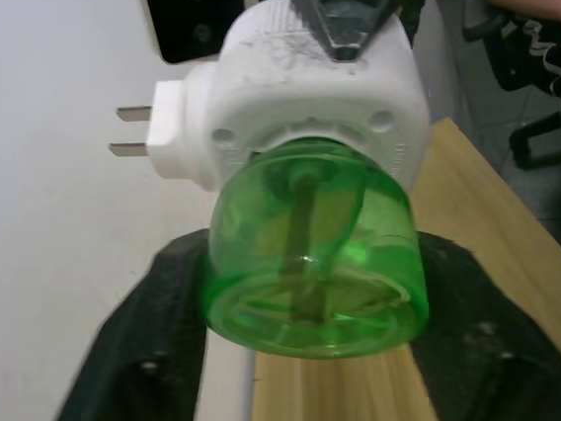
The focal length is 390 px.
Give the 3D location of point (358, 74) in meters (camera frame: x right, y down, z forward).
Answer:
(0.016, -0.028, 0.081)

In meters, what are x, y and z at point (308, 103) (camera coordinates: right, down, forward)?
(0.006, -0.023, 0.084)

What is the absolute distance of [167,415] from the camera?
0.207ft

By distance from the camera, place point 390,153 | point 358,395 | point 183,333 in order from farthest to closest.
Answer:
point 358,395, point 390,153, point 183,333

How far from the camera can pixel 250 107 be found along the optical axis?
85 mm

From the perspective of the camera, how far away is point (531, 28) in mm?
894

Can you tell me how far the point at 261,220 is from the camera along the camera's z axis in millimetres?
73

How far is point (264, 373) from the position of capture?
38.8 centimetres

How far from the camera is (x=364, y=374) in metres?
0.33

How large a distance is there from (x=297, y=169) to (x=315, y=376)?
12.76 inches

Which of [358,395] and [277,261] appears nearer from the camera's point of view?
[277,261]

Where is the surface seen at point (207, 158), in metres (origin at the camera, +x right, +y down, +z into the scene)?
(-0.019, -0.013, 0.098)

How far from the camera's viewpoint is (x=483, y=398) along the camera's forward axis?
0.210ft

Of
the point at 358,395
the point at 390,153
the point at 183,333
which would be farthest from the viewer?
the point at 358,395

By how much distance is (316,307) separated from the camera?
74 mm

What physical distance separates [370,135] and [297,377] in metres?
0.32

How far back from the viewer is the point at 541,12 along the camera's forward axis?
2.703ft

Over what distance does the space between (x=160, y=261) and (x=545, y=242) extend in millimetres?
358

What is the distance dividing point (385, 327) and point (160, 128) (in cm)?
7.3

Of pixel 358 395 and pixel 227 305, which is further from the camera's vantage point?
pixel 358 395

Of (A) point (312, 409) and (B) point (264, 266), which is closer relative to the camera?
(B) point (264, 266)

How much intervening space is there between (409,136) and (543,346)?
0.162 ft

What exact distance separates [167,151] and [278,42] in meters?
0.04
